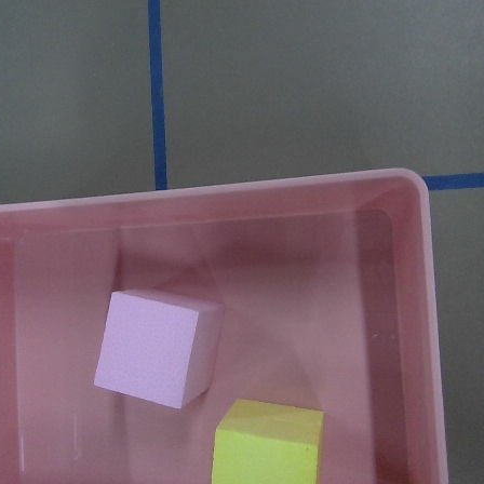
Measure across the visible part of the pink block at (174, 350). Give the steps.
True span ≈ 8.0 cm
Endpoints: (104, 337), (214, 358)
Span in pixels = √((214 - 104)² + (358 - 337)²) = 112 px
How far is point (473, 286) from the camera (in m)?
0.333
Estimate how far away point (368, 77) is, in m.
0.356
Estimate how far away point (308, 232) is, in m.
0.355
